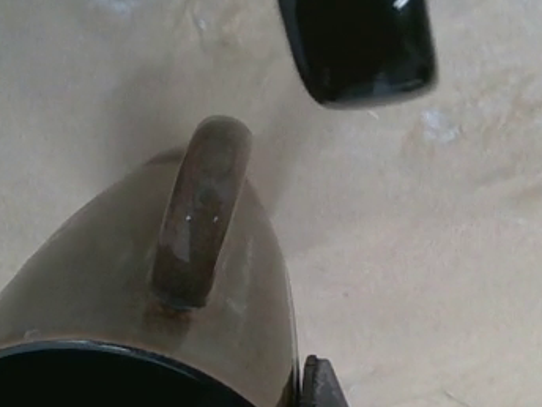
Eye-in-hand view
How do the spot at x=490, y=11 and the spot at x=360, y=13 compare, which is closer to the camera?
the spot at x=360, y=13
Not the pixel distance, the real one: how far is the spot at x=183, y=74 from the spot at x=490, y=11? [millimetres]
72 mm
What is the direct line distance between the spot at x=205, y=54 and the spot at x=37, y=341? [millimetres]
82 mm
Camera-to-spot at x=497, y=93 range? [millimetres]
160 mm
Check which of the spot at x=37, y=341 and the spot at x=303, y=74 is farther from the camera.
the spot at x=37, y=341
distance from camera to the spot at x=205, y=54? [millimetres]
161 mm
